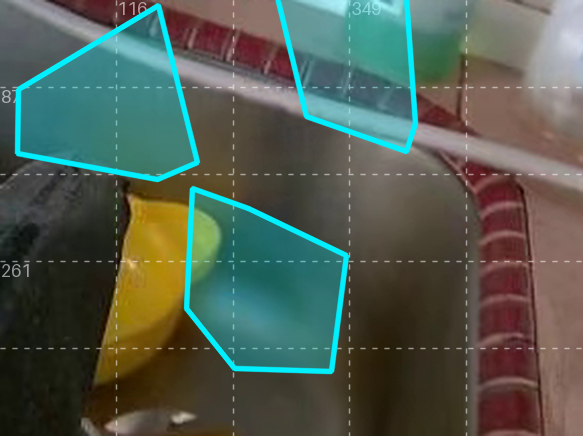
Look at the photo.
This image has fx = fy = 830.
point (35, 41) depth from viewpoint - 38.6 cm
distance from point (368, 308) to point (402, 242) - 4.4 cm
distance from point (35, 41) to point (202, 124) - 9.0 cm
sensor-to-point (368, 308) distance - 39.8 cm
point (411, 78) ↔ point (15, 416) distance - 34.8 cm
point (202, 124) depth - 39.3 cm
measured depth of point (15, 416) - 7.1 cm
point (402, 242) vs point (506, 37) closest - point (402, 242)
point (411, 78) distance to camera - 39.7 cm
